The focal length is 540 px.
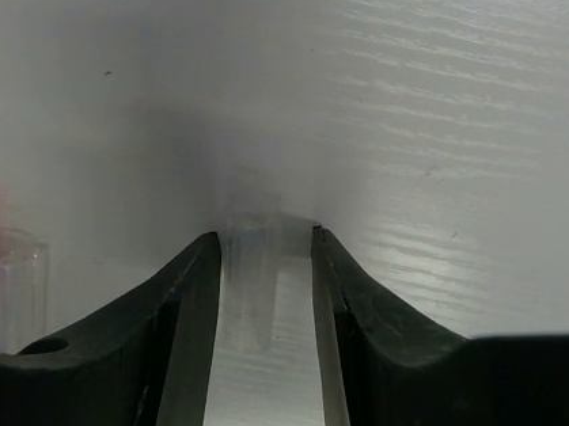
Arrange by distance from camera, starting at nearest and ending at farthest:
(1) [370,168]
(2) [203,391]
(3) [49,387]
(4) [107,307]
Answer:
(3) [49,387] → (4) [107,307] → (2) [203,391] → (1) [370,168]

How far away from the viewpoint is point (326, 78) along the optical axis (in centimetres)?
13.3

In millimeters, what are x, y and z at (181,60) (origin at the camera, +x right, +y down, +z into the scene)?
(-26, -38, 132)

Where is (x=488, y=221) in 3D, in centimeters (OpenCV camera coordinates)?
(5.6, 0.2, 14.9)

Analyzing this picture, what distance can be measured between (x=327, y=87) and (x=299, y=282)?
0.057 m

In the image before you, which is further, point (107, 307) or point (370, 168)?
point (370, 168)

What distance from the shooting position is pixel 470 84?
0.133m

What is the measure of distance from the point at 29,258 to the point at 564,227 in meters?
0.152

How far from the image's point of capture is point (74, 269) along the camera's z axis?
0.157 meters

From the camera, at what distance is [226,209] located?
0.148 m

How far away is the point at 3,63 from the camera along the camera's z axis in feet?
0.434

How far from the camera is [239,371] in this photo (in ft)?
0.561

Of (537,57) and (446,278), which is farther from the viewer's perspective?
(446,278)

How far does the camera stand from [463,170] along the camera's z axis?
0.143 m

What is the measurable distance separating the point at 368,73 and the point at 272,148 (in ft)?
0.103

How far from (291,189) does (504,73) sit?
6.2 cm

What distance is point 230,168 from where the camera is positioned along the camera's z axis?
5.64 inches

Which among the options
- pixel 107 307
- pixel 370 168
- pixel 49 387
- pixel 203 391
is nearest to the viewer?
pixel 49 387

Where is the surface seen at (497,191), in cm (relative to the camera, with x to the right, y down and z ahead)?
(5.8, -0.6, 14.5)

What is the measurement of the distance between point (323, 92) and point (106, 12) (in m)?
0.057

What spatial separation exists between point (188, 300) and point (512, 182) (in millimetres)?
93

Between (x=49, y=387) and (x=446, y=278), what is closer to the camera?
(x=49, y=387)

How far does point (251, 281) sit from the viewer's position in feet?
0.517
